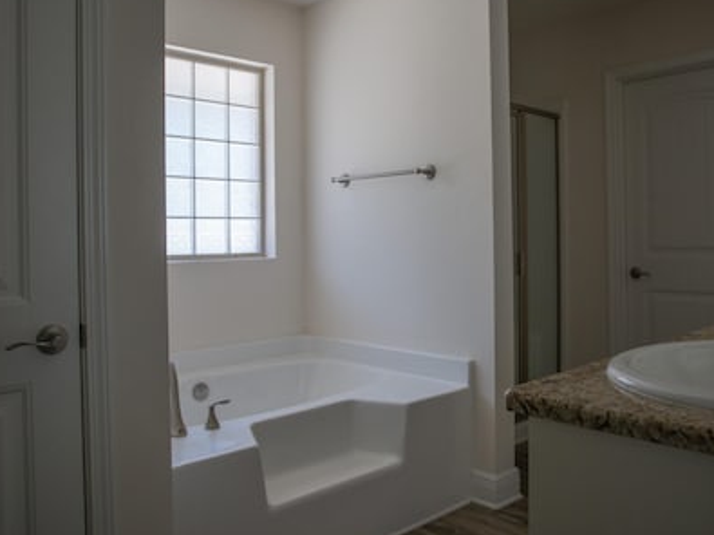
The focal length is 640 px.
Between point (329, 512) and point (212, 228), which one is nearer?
point (329, 512)

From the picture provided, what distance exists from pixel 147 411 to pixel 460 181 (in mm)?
1656

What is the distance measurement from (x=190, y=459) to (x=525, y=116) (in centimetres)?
260

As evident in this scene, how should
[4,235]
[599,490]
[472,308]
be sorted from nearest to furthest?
[599,490], [4,235], [472,308]

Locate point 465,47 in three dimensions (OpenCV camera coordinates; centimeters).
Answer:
(47, -94, 268)

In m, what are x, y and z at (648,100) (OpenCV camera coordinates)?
(1.61, -0.93, 3.42)

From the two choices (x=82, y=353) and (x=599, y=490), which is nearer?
(x=599, y=490)

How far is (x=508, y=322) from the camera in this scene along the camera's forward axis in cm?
271

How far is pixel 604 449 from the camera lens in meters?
0.89

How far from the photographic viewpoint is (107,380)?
1511 millimetres

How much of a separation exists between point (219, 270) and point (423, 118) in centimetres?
126

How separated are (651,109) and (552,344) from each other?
4.73ft

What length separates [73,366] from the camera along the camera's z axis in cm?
147

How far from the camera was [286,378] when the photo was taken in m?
3.24

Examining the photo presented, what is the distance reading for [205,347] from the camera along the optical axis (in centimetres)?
316

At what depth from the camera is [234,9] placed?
3.20 m

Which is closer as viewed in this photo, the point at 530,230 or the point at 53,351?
the point at 53,351

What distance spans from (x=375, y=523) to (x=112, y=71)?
1.76 meters

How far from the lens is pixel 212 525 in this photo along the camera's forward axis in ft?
6.35

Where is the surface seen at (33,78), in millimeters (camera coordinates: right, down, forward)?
(-706, -414, 1406)

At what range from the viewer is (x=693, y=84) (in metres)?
3.22

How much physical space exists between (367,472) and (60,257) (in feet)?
4.54

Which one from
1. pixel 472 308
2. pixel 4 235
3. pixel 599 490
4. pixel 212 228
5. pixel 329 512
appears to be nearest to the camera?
pixel 599 490
